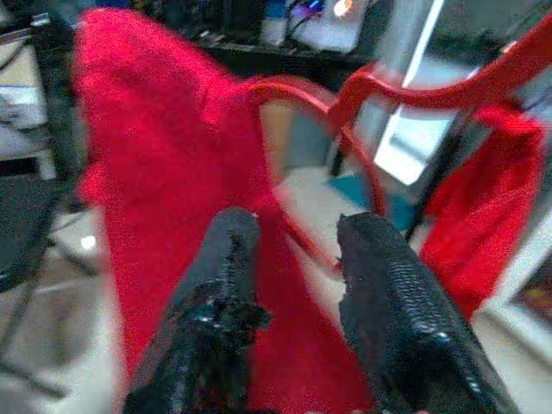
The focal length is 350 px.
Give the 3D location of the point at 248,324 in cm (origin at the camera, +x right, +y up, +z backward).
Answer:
(-0.5, -2.4, -6.6)

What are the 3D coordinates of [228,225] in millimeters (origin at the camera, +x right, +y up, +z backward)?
(-12, -6, -84)

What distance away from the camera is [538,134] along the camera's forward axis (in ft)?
1.680

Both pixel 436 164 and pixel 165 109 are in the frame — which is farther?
pixel 436 164

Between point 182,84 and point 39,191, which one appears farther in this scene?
point 39,191

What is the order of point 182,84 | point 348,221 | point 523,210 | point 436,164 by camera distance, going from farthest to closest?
1. point 436,164
2. point 523,210
3. point 182,84
4. point 348,221

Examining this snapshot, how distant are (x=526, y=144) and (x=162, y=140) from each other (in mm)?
563

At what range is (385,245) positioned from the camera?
3.02 inches

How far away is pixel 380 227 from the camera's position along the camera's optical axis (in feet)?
0.282

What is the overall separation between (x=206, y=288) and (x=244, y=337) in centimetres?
1.2

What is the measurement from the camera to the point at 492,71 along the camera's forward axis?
0.095 metres

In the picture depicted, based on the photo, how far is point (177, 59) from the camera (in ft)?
0.515

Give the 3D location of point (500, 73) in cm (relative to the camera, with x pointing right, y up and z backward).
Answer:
(6.0, 3.4, -9.3)

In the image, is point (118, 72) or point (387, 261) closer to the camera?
point (387, 261)

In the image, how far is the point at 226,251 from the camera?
0.242 ft

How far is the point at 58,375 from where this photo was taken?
81.6 cm

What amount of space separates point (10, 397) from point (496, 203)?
3.463ft

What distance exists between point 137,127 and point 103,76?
3.2cm

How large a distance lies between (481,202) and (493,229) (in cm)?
11.2

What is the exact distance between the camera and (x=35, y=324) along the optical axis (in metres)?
0.891

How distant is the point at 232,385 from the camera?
0.062 metres

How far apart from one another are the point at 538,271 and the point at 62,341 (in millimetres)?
1380

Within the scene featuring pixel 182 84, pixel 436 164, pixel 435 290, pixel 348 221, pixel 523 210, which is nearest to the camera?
pixel 435 290
